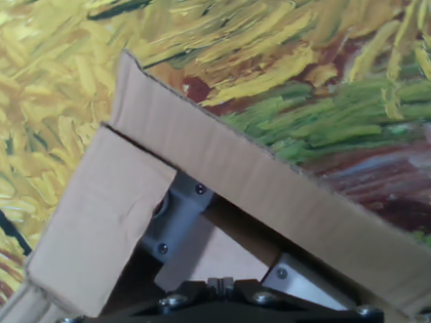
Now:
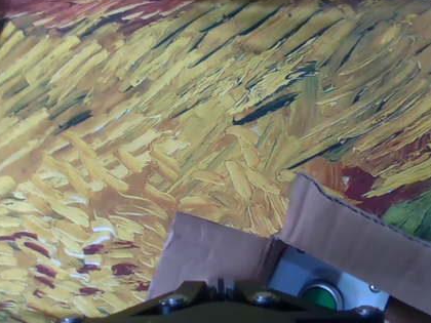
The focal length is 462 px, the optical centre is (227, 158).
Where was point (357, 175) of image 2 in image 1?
[196, 85]
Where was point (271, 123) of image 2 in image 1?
[124, 23]
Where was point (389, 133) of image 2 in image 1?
[229, 49]
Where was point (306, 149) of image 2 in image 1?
[154, 53]
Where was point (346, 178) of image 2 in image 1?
[186, 86]
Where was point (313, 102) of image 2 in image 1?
[166, 9]
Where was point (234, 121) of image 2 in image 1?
[89, 16]
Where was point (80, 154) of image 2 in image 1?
out of view
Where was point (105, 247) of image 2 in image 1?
out of view
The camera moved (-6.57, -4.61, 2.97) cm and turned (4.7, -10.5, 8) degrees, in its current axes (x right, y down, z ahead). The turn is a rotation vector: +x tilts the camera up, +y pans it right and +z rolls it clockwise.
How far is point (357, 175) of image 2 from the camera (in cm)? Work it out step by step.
Match in image 1: (196, 85)
Lens distortion: small
Corrected for the turn = (196, 85) rotated by (-4.7, 10.5, -8) degrees = (273, 122)
Parallax in x = 273 − 357 = -84 px
Pixels from centre = 273 − 227 = 46 px
Depth = (focal length × move right − pixels from centre × move ahead) ÷ parallax = (462 × (-6.57) − 46 × 2.97) ÷ (-84) = (-3035.34 − 136.62) ÷ (-84) = -3171.96 ÷ (-84) = 37.8 cm
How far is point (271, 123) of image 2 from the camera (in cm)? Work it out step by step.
Match in image 1: (124, 23)
Lens distortion: small
Corrected for the turn = (124, 23) rotated by (-4.7, 10.5, -8) degrees = (197, 75)
Parallax in x = 197 − 271 = -74 px
Pixels from centre = 197 − 227 = -30 px
Depth = (focal length × move right − pixels from centre × move ahead) ÷ parallax = (462 × (-6.57) − (-30) × 2.97) ÷ (-74) = (-3035.34 − (-89.1)) ÷ (-74) = -2946.24 ÷ (-74) = 39.8 cm
